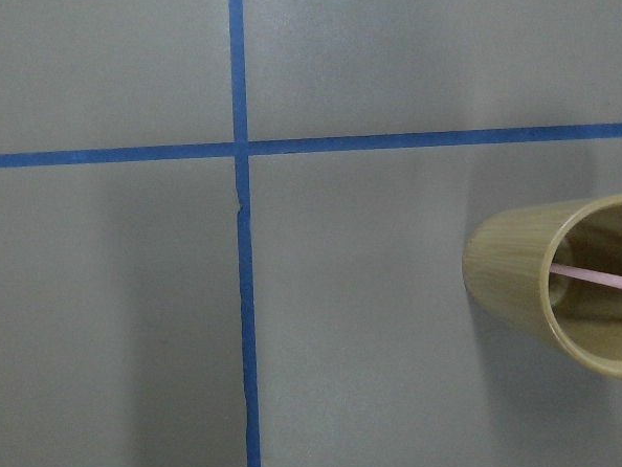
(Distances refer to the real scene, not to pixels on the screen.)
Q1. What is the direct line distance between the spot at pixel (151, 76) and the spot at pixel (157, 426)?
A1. approximately 257mm

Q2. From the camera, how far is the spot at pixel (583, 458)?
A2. approximately 349mm

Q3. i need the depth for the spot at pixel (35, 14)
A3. approximately 351mm

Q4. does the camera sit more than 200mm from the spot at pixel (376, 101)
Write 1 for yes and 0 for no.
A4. 1

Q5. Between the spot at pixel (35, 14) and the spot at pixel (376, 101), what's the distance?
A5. approximately 258mm

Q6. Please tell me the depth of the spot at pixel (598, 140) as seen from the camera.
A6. approximately 341mm

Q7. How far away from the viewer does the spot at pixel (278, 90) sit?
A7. approximately 347mm

